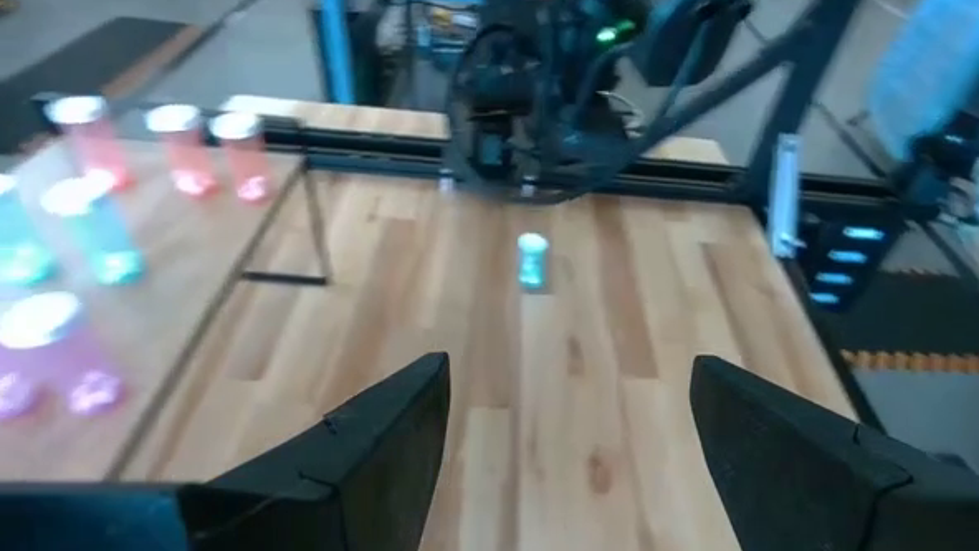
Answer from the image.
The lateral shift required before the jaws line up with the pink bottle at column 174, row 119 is 25.8 centimeters left.
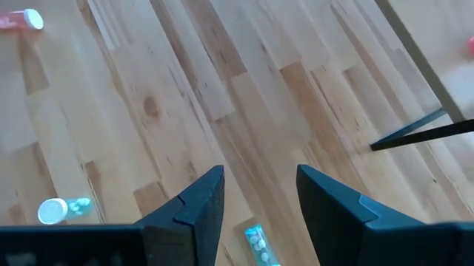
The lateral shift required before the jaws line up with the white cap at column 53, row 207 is 21.2 centimeters left.
